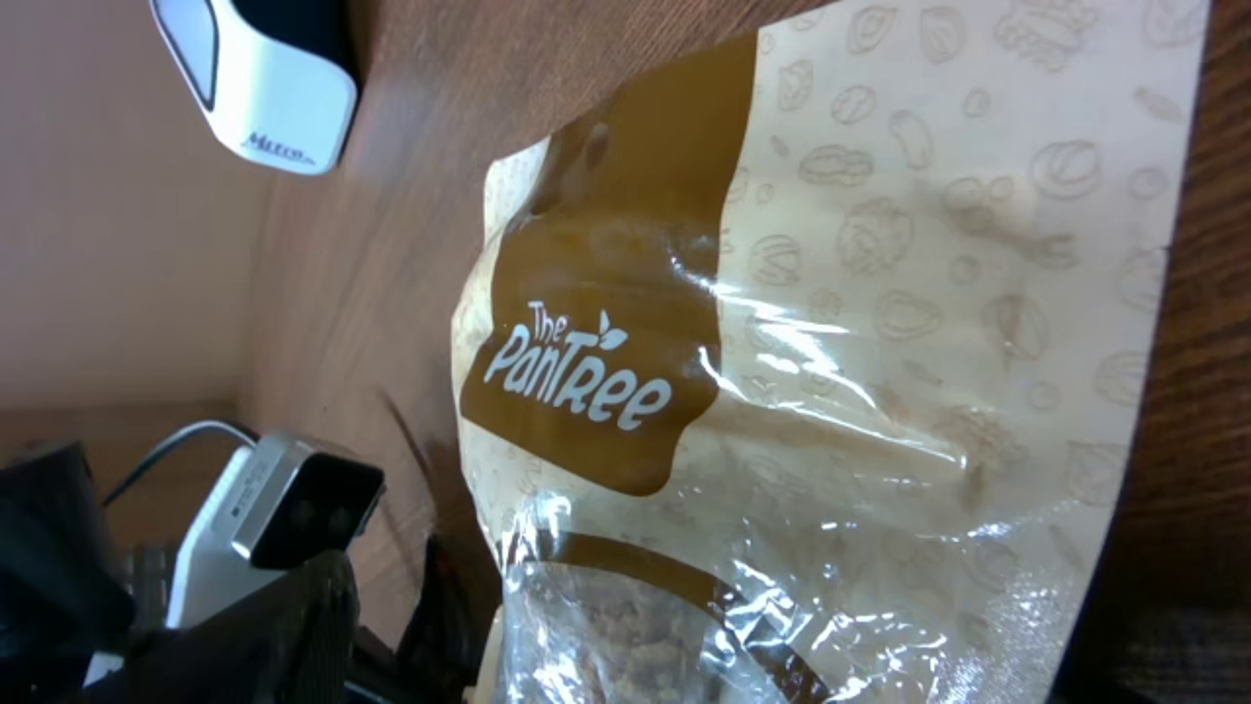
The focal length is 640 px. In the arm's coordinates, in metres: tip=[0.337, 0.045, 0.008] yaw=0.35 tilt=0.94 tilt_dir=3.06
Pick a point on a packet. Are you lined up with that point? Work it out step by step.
Packet: at (806, 319)
Going straight down, the gripper lands at: (634, 577)
Gap right in the image ≈ 0.022 m
Gap up in the image ≈ 0.040 m
Image right, in the arm's axes = (cos(yaw), sin(yaw)) = (cos(0.35), sin(0.35)) = (0.939, 0.343)
Image up, in the arm's axes = (-sin(yaw), cos(yaw)) = (-0.343, 0.939)
Move = gap right × image right + gap up × image up = 0.022 × (0.939, 0.343) + 0.040 × (-0.343, 0.939) = (0.007, 0.045) m
New position = tip + move = (0.337, 0.045) + (0.007, 0.045) = (0.344, 0.090) m
Distance to move = √(0.007² + 0.045²) = 0.046 m
Lined up (within 0.02 m)? 0.046 ≥ 0.02, so no
